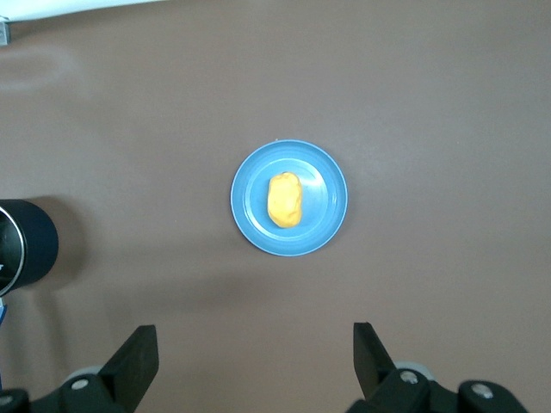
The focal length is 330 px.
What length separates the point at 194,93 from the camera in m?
0.582

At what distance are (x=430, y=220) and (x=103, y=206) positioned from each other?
57.8 cm

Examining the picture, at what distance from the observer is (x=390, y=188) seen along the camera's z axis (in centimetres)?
57.8

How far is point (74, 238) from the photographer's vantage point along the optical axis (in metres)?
0.597

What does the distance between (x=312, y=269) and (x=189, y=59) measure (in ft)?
1.397

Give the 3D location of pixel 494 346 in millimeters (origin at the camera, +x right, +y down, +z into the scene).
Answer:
(383, 245, 582)

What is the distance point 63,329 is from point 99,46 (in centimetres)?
51.1

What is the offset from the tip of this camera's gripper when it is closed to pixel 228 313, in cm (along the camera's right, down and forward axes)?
(-7.7, 12.9, 42.9)

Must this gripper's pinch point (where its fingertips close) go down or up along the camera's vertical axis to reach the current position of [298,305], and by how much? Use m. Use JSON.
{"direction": "down", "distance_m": 0.114}

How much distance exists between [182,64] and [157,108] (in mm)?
90

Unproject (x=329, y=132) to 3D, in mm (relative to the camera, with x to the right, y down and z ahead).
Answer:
(90, -132, 579)

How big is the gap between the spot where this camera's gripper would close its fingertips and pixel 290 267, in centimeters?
42.9

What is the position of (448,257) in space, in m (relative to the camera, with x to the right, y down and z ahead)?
(0.298, 0.087, 0.579)

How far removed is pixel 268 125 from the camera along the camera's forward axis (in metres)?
0.582

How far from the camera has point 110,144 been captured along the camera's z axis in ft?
1.934

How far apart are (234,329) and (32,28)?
643 mm

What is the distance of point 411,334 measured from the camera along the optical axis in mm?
585

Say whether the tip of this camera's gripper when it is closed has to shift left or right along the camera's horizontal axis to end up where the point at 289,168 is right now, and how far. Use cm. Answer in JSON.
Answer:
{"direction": "right", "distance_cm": 3.2}

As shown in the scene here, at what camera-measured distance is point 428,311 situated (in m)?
0.583

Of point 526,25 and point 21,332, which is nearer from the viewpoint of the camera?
point 526,25

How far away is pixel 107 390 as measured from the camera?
106mm

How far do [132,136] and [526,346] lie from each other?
788 millimetres

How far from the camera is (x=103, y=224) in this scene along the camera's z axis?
1.954 feet
